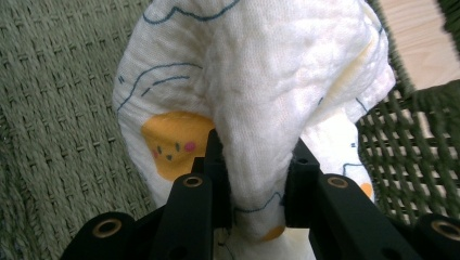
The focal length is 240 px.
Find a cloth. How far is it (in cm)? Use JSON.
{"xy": [267, 69], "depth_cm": 7.1}
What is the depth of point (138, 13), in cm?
19.0
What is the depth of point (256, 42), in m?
0.07
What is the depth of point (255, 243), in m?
0.09
